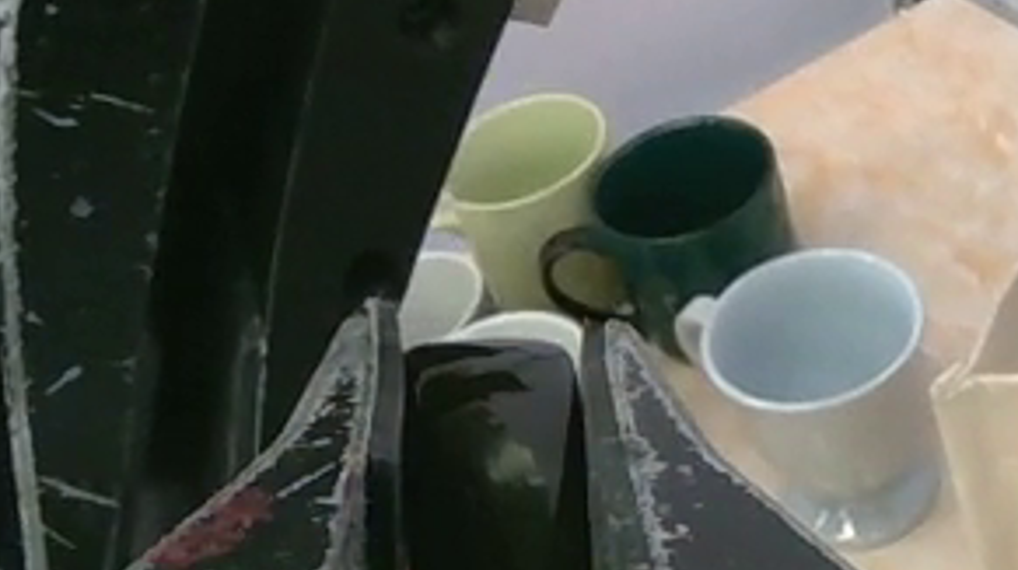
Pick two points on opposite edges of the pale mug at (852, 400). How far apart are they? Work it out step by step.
Physical size ≈ 12.0 cm
Edge pixels: (763, 263), (925, 512)
Size in pixels = √((925 - 763)² + (512 - 263)²) = 297 px
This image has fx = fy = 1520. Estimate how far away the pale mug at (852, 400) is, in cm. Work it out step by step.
Distance from the camera = focal length · physical size / size in pixels = 1520 · 12.0 / 297 = 61.4 cm
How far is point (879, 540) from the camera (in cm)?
60.8
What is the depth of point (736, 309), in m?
0.606
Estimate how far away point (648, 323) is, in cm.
71.2
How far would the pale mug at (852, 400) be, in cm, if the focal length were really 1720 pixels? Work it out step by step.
Distance from the camera = focal length · physical size / size in pixels = 1720 · 12.0 / 297 = 69.5 cm
